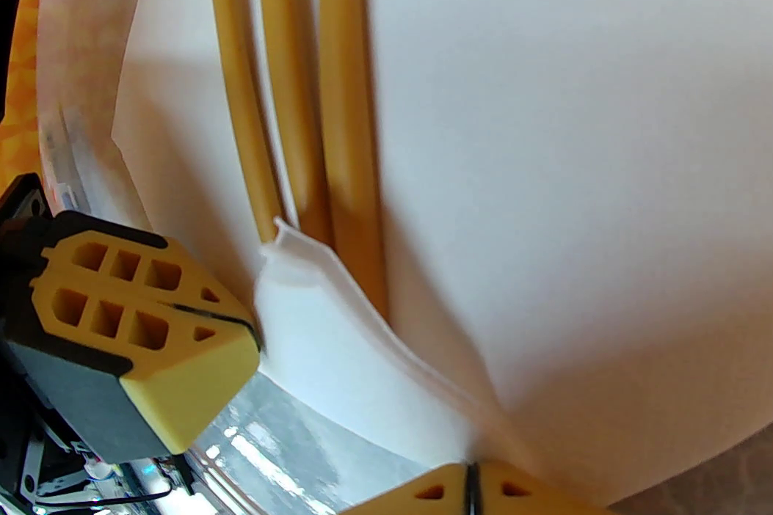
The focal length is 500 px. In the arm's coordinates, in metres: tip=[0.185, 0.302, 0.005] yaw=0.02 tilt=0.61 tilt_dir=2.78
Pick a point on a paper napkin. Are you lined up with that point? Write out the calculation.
Paper napkin: pixel (609, 112)
Going straight down, the gripper lands at: (479, 458)
Gap right in the picture ≈ 0.021 m
Gap up in the picture ≈ 0.069 m
Picture right, in the arm's axes = (cos(yaw), sin(yaw)) = (cos(0.02), sin(0.02)) = (1.000, 0.020)
Picture up, in the arm's axes = (-sin(yaw), cos(yaw)) = (-0.020, 1.000)
Move = gap right × picture right + gap up × picture up = 0.021 × (1.000, 0.020) + 0.069 × (-0.020, 1.000) = (0.020, 0.069) m
New position = tip + move = (0.185, 0.302) + (0.020, 0.069) = (0.205, 0.371) m
Length of the move = √(0.020² + 0.069²) = 0.072 m
Lined up (within 0.02 m)? 0.072 ≥ 0.02, so no
